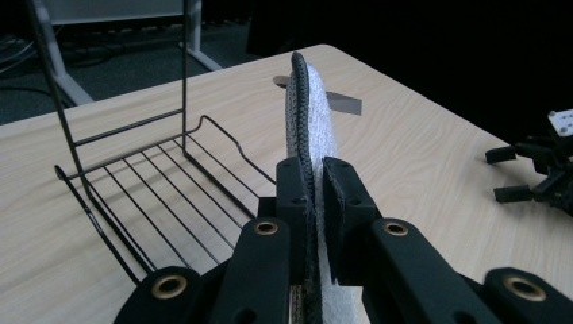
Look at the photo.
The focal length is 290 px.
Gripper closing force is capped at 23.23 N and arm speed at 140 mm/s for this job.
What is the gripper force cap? The gripper closing force is capped at 23.23 N.
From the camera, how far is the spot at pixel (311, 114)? The spot at pixel (311, 114) lies at roughly 13.4 cm from the camera.
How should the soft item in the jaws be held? Firmly, without crushing it
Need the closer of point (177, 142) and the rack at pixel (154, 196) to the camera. Comparing point (177, 142) and the rack at pixel (154, 196), the smaller distance from the camera belongs to the rack at pixel (154, 196).
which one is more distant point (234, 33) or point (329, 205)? Between point (329, 205) and point (234, 33), the one that lies farther from the camera is point (234, 33).
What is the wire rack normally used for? Holding or storing items
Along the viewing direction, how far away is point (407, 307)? Along the camera's viewing axis, point (407, 307) is 5.3 cm out.
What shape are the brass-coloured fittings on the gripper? Round rings
